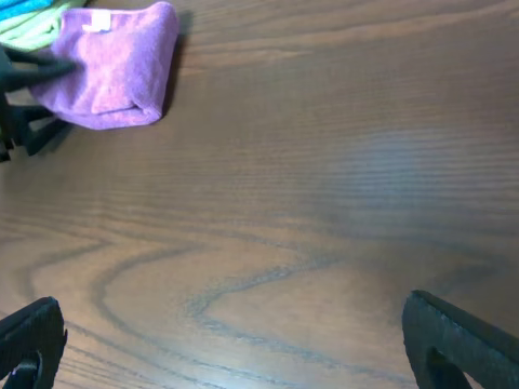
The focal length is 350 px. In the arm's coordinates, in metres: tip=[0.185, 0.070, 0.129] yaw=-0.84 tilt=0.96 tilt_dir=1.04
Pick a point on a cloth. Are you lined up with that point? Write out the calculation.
Cloth: pixel (106, 96)
Going straight down, the gripper lands at: (317, 348)
Offset right in the image ≈ -0.166 m
Offset up in the image ≈ 0.219 m
Image right, in the arm's axes = (cos(yaw), sin(yaw)) = (cos(-0.84), sin(-0.84)) = (0.667, -0.745)
Image up, in the arm's axes = (-sin(yaw), cos(yaw)) = (0.745, 0.667)
Move = offset right · image right + offset up · image up = -0.166 · (0.667, -0.745) + 0.219 · (0.745, 0.667) = (0.052, 0.270) m
Goal = tip + move = (0.185, 0.070) + (0.052, 0.270) = (0.237, 0.340) m
Length of the move = √(0.052² + 0.270²) = 0.275 m
Lined up (within 0.02 m)? 0.275 ≥ 0.02, so no
